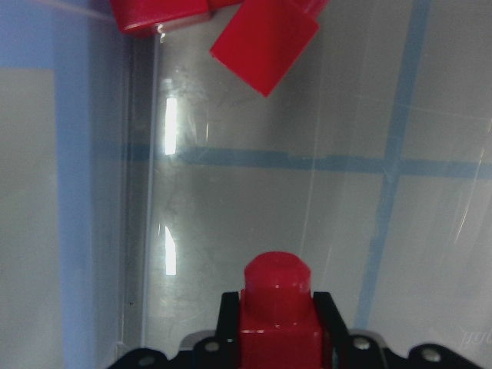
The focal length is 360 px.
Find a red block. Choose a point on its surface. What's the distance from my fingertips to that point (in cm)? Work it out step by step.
Where the fingertips would meet: pixel (275, 313), depth: about 16.0 cm
Red block: pixel (280, 336), depth: about 12.9 cm
Forward = object depth - fingertip depth = 12.9 - 16.0 = -3.1 cm
Right of the fingertips: about -0.1 cm
Down from the fingertips: about -0.3 cm
Distance = sqrt(forward^2 + right^2 + down^2) = sqrt((-3.1)^2 + (-0.1)^2 + (-0.3)^2) = 3.1 cm
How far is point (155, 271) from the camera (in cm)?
21.9
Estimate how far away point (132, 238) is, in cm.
21.0
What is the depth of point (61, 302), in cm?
14.5
